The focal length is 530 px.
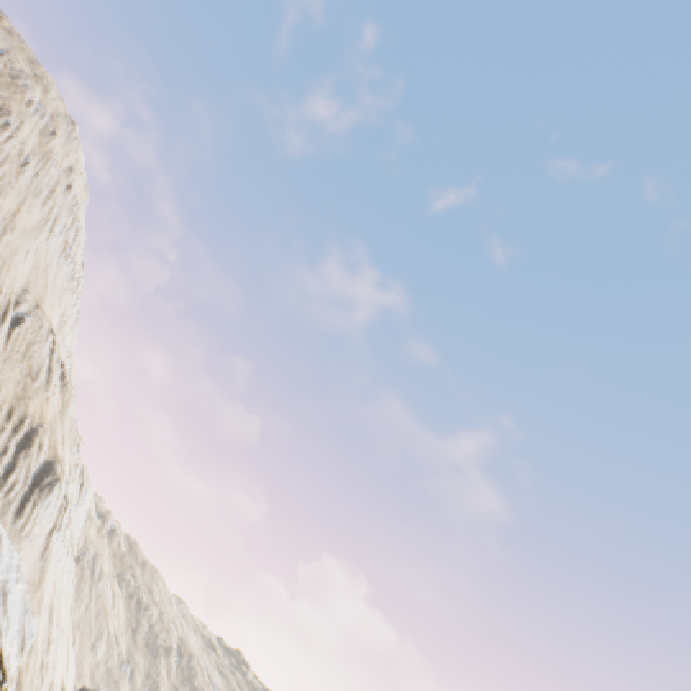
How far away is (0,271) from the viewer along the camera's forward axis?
47748mm

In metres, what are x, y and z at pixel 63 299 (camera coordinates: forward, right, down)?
(67.83, -37.91, -6.73)

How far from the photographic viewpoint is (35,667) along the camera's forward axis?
37.5m

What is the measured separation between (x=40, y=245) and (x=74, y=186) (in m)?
16.8

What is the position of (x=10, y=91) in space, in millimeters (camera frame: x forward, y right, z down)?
(54979, -38456, -29170)

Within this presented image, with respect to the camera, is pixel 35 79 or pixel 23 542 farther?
pixel 35 79

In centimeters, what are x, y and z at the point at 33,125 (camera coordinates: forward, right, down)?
(5901, -3809, -2687)

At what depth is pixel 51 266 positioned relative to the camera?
206ft

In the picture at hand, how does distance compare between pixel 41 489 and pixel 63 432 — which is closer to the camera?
pixel 41 489

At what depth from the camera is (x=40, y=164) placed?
59.3 meters

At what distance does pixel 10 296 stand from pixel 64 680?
110 ft

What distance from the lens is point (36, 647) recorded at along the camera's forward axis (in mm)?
38326

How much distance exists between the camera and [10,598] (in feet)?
62.6

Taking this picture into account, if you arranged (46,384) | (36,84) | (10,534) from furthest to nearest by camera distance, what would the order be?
(36,84) → (46,384) → (10,534)

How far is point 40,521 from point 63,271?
37.0 metres

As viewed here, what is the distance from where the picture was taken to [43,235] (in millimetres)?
60028

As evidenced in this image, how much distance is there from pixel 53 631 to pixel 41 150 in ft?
167

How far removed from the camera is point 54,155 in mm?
63771

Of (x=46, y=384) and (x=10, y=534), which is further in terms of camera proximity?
(x=46, y=384)

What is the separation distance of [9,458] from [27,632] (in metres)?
26.4

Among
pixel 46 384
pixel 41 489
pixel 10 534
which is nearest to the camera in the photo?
pixel 10 534

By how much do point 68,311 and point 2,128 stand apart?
2632 centimetres

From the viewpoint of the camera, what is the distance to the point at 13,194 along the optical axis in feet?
172
